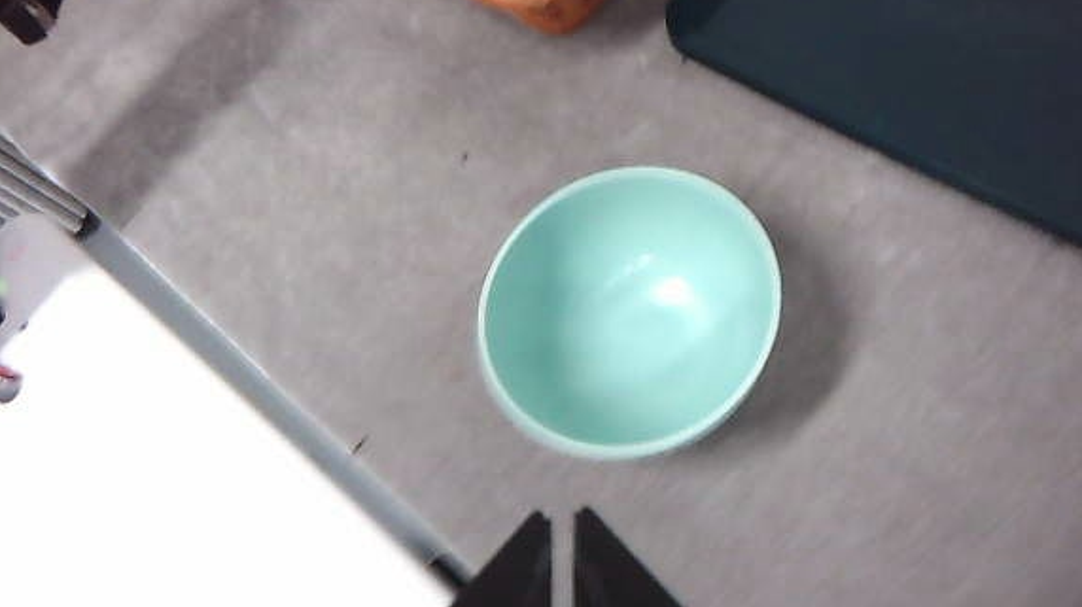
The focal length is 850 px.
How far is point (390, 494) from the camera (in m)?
0.391
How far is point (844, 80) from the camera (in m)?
0.395
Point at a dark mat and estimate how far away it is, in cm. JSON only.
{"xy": [941, 53], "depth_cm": 38.6}
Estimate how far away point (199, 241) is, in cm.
48.1
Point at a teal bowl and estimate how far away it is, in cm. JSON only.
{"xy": [630, 312], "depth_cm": 38.8}
